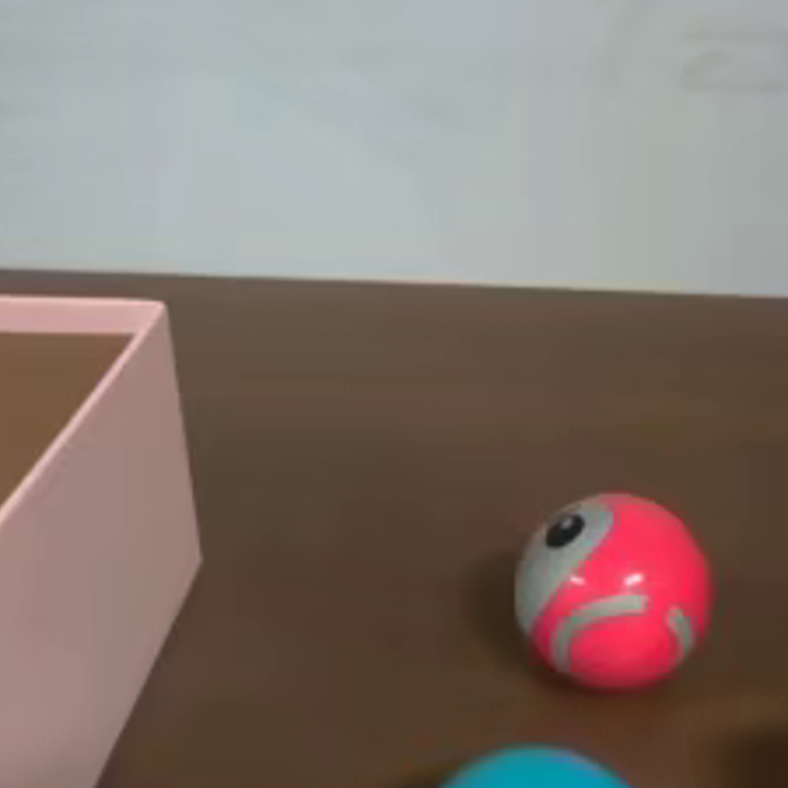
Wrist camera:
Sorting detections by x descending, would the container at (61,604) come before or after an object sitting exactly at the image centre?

after

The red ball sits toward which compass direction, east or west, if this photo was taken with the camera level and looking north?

east

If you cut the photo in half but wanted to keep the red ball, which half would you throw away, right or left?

left

